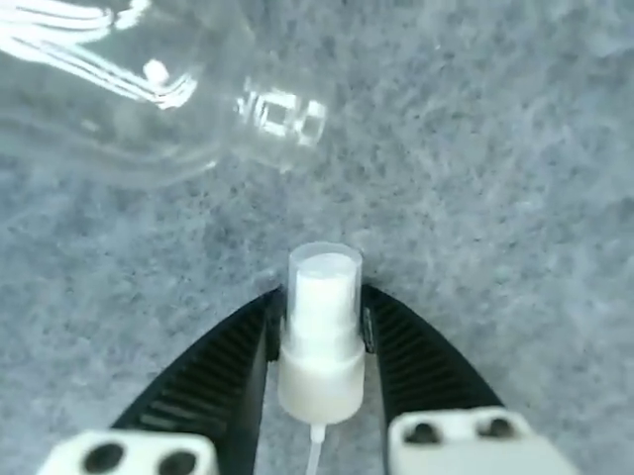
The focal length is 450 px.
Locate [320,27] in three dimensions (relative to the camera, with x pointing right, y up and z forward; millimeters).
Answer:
(1, 42, 90)

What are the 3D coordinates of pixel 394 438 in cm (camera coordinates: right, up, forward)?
(1.3, -3.4, 7.5)

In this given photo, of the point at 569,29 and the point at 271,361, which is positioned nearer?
the point at 569,29

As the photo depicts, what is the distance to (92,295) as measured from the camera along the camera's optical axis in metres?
0.12

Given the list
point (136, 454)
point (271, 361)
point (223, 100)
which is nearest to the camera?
point (136, 454)

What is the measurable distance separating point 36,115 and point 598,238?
13.3 cm

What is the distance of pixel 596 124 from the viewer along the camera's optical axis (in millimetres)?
97

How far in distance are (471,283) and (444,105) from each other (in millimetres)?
46

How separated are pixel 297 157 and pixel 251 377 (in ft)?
0.16

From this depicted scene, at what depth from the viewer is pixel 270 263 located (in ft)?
0.37

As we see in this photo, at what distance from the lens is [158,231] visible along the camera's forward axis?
0.11m

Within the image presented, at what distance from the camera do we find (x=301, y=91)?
0.10 metres

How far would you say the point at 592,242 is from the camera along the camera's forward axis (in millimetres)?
108

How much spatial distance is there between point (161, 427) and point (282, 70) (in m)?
0.07

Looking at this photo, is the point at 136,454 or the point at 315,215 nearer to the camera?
the point at 136,454

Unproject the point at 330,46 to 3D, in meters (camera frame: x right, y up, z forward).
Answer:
(0.003, 0.039, 0.091)

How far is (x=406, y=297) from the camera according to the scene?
0.381ft

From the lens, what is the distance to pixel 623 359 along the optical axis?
0.12 meters

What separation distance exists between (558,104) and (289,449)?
0.12 metres

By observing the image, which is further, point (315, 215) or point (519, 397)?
point (519, 397)

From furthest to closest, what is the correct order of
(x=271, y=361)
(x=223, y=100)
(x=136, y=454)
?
1. (x=271, y=361)
2. (x=223, y=100)
3. (x=136, y=454)

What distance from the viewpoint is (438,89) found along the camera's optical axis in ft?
0.31
